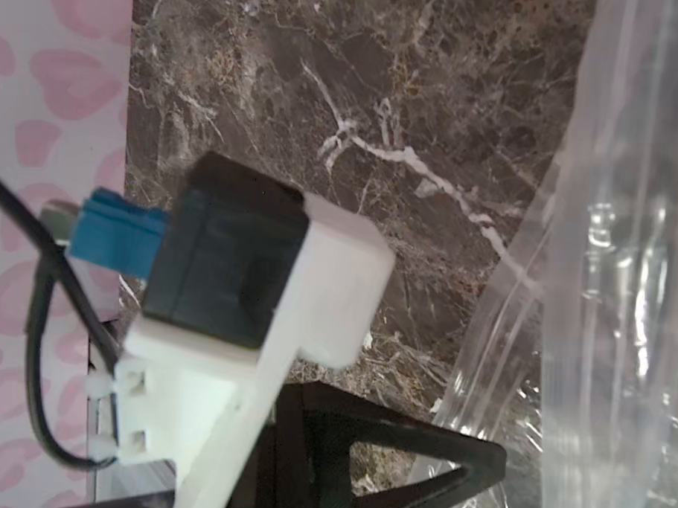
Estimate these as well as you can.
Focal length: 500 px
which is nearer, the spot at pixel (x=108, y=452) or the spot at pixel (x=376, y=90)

The spot at pixel (x=108, y=452) is in front.

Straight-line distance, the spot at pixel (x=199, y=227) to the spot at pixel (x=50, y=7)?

Best guess: 41.3 cm.

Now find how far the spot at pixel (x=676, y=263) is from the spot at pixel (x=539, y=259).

Around 5.1 cm.

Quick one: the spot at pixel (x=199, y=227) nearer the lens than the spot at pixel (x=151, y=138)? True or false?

true

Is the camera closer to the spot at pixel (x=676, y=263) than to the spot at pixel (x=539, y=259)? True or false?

true

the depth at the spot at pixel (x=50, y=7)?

Roughly 42.4 cm from the viewpoint.

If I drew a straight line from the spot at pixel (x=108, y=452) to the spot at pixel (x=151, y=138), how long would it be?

32.3 cm

